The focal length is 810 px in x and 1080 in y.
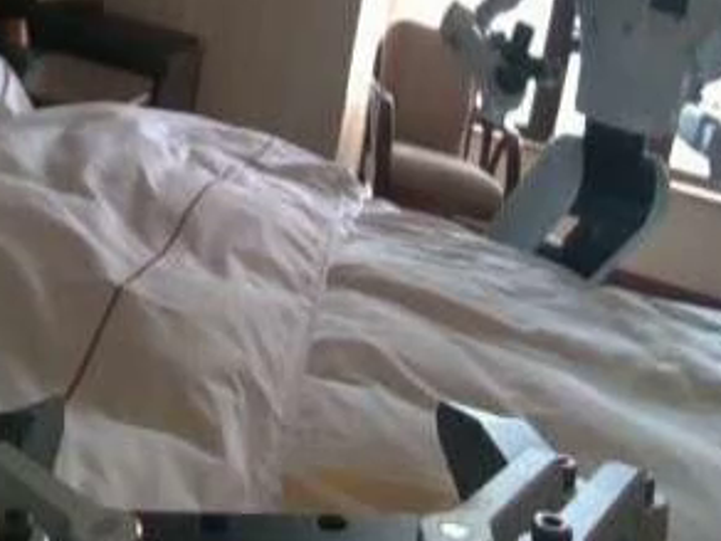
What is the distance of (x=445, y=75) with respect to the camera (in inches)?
147.84

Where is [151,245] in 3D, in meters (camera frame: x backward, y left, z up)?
(-0.879, 0.233, 0.020)

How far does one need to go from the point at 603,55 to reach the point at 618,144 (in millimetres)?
152

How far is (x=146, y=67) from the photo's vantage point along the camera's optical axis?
2560mm

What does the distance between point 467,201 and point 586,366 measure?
2278 millimetres

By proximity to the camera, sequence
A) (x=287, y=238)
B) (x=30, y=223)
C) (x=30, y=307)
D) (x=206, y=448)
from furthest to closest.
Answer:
(x=287, y=238)
(x=30, y=223)
(x=30, y=307)
(x=206, y=448)

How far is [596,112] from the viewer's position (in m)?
1.873

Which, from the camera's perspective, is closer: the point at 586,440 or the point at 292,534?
the point at 292,534

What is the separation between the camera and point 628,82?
182.4 cm

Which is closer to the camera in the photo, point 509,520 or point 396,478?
point 509,520

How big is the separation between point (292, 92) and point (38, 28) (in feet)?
3.839

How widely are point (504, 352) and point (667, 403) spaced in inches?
8.40

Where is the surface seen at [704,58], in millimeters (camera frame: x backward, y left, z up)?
(-1919, -753, 362)

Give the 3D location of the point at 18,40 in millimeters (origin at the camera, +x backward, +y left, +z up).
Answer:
(-1938, 882, 443)

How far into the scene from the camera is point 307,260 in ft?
3.477

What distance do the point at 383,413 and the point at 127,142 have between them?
1.685 ft

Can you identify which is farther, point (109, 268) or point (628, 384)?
point (628, 384)

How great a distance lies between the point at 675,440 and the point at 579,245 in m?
1.008

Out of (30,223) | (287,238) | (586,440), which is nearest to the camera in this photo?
(30,223)

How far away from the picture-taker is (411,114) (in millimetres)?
3751

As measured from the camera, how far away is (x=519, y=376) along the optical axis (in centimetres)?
102.5

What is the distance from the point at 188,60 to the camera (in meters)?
2.972

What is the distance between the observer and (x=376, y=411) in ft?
2.613
